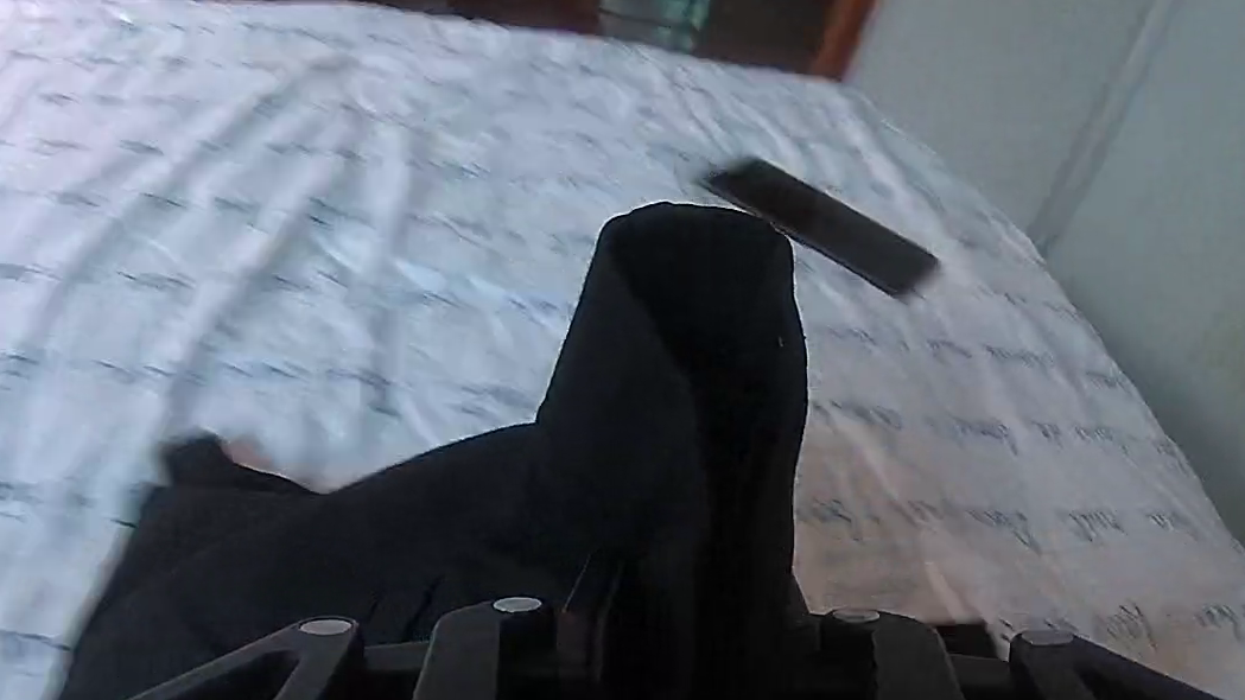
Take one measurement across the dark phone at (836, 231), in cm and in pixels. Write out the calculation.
True span: about 16.8 cm
Opposite edges: (722, 165), (926, 283)
Span in the image = sqrt((926 - 722)^2 + (283 - 165)^2) = 236 px
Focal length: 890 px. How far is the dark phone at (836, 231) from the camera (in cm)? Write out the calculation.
Depth = focal length * true span / span in the image = 890 * 16.8 / 236 = 63.4 cm
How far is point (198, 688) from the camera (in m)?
0.076
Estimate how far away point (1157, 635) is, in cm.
37.3
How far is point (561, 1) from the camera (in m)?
2.449
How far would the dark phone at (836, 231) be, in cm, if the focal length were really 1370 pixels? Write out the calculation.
Depth = focal length * true span / span in the image = 1370 * 16.8 / 236 = 97.5 cm
